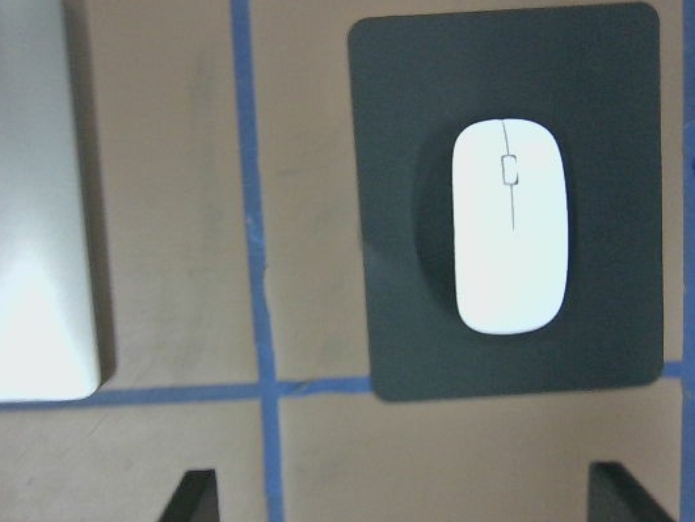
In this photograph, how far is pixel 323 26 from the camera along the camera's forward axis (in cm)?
31.8

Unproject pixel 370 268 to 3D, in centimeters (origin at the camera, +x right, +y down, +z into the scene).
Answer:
(1.3, 0.4, 33.3)

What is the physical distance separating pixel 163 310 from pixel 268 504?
12.6 cm

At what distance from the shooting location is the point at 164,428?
0.34m

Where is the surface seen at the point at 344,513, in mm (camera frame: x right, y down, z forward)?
(-2, 145, 349)

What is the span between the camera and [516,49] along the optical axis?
0.32m

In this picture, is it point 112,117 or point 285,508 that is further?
point 285,508

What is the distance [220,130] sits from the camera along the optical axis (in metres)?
0.32

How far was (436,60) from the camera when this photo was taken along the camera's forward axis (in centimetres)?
32.1

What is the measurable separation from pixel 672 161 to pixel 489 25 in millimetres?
123

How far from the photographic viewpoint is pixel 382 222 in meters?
0.33

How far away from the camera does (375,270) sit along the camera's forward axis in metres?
0.33

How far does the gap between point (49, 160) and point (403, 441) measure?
0.795ft

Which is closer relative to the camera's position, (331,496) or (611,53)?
(611,53)

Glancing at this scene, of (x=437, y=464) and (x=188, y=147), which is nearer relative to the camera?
(x=188, y=147)

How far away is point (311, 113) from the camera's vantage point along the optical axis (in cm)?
32.3

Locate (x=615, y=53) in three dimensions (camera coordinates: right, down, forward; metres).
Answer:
(0.142, -0.110, 0.321)

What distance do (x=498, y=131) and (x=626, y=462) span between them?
0.665 feet

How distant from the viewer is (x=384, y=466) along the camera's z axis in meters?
0.35

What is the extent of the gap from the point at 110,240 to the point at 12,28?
11.6 centimetres

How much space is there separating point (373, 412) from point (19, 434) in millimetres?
198
